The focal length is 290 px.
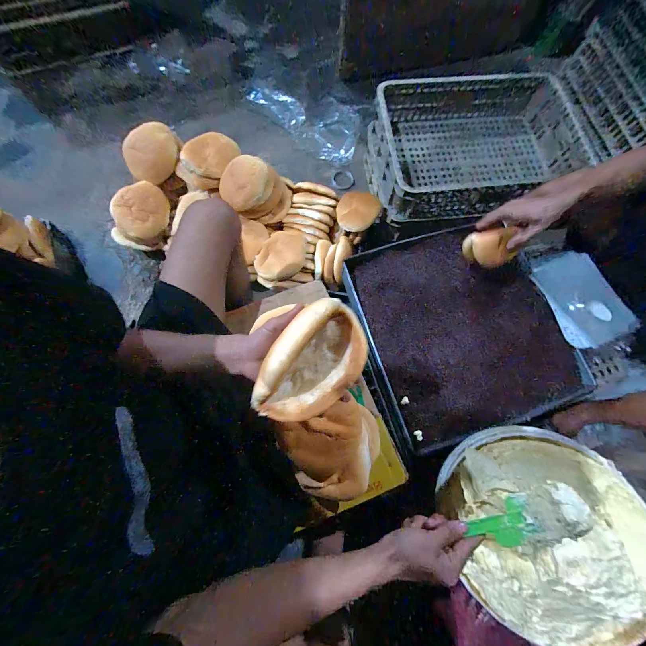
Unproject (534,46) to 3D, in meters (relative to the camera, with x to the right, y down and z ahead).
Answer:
(0.889, -1.164, 1.204)

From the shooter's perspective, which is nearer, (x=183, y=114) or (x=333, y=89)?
(x=333, y=89)

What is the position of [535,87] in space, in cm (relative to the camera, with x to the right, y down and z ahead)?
(76.7, -85.4, 103.6)

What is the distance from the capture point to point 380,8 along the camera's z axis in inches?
33.35

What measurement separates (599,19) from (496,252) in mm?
1238

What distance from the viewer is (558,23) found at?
1130 mm

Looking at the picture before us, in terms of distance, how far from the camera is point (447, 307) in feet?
2.219

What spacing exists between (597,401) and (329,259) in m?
0.906

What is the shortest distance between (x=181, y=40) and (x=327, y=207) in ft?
3.631

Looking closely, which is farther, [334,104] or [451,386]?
[334,104]

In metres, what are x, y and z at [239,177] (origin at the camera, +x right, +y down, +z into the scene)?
(-0.266, -0.462, 0.909)

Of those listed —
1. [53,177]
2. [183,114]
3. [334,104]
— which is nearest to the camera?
[53,177]

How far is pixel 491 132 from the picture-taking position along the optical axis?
1.094 metres

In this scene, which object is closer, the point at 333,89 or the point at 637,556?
the point at 637,556

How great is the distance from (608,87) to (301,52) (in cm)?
115.6

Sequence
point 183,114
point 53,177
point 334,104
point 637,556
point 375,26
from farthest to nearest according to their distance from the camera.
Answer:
1. point 183,114
2. point 334,104
3. point 53,177
4. point 375,26
5. point 637,556

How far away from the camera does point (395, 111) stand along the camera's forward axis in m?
1.064

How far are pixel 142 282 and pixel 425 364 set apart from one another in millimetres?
1035

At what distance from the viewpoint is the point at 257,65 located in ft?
4.363

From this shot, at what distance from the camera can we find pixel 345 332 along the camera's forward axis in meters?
0.355

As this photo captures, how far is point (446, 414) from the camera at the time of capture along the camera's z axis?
2.055 ft

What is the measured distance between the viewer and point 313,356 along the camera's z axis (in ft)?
1.163

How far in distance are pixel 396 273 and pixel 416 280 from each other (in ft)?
0.170
